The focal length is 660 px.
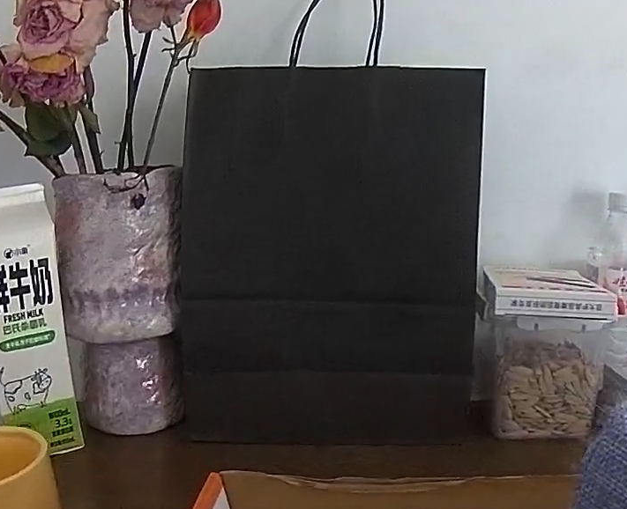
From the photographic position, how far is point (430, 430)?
55.4cm

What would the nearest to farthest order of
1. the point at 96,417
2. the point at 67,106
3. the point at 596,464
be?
1. the point at 596,464
2. the point at 67,106
3. the point at 96,417

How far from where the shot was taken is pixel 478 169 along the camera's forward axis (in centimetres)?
52.3

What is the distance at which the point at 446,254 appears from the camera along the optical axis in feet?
1.760

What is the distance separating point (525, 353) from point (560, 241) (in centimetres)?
16.0

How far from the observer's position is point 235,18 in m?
0.635

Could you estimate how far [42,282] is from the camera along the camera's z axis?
20.66 inches

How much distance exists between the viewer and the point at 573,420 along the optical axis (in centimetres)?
54.4

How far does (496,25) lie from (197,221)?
13.69 inches

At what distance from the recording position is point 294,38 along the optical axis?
0.631 metres

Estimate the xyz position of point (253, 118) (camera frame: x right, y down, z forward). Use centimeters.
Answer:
(-5.3, -11.5, 54.9)

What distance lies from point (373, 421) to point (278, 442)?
88 mm

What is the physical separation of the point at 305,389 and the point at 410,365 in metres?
0.093

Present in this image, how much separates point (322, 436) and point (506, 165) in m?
0.320

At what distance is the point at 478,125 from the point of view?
0.519m

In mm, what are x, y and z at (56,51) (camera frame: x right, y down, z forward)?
(-191, -153, 444)

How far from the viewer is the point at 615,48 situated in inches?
24.10

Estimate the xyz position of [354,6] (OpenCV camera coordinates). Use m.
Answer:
(0.031, -0.246, 0.619)

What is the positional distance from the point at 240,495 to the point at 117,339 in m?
0.247

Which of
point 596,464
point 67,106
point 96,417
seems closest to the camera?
point 596,464

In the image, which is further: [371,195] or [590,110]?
[590,110]

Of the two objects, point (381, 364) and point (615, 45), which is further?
point (615, 45)

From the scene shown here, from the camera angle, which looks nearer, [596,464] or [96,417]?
[596,464]
